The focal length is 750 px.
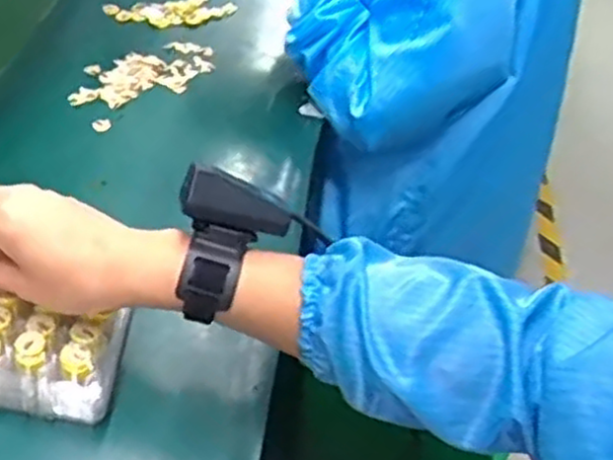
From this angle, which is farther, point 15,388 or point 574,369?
point 15,388

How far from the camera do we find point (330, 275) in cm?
46.7

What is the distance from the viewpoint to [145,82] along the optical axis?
33.14 inches

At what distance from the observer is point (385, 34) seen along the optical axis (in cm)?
79.7

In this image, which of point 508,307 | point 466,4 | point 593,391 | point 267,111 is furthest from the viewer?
point 267,111

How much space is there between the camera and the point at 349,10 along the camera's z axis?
0.820m

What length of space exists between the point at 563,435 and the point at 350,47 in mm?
520

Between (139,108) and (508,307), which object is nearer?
(508,307)

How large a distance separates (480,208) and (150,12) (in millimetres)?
553

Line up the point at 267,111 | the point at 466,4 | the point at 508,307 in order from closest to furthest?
the point at 508,307 → the point at 466,4 → the point at 267,111

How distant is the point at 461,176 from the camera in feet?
3.608

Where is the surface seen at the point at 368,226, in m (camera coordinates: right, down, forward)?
(0.070, -0.003, 0.950)

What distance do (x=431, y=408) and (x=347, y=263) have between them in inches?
3.79

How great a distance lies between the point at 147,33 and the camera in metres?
0.936

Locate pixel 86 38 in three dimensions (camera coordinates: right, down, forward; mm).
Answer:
(-267, -234, 896)

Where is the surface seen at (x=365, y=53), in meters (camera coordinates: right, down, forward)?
(0.055, -0.179, 0.814)

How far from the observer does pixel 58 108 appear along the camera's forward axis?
0.755m

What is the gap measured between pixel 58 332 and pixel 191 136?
1.200ft

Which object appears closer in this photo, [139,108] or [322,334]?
[322,334]

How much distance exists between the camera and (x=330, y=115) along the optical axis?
2.787ft

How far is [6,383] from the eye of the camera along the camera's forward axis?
46.9 cm

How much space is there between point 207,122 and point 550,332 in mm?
496

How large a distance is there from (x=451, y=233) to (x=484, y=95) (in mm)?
400
